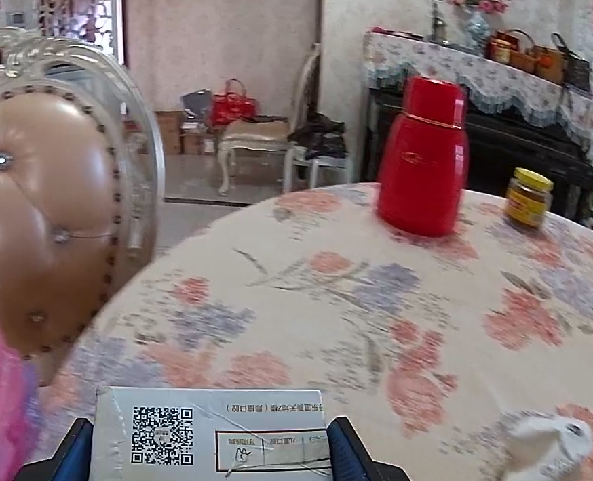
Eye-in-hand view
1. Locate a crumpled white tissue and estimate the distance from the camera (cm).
549,458, 22.3 centimetres
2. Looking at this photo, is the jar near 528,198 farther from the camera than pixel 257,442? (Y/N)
Y
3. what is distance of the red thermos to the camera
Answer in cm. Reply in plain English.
Approximately 59.6 centimetres.
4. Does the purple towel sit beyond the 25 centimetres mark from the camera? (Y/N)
I can't find the purple towel in this picture.
